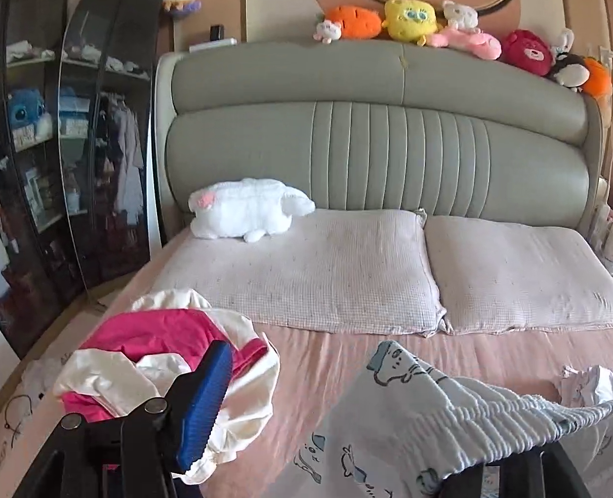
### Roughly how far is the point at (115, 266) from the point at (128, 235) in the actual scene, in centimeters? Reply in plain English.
The 3D distance between the point at (115, 266) and the point at (128, 235) comes to 19.7 cm.

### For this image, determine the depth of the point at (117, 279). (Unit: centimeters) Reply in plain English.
Relative to the camera, the point at (117, 279) sits at a depth of 149.1 cm.

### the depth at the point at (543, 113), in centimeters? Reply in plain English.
The camera sees the point at (543, 113) at a depth of 70.6 cm.

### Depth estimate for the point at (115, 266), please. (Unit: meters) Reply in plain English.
In camera coordinates, the point at (115, 266) has a depth of 1.528 m.

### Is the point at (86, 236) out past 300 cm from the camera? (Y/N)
N

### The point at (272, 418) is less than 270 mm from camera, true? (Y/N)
N

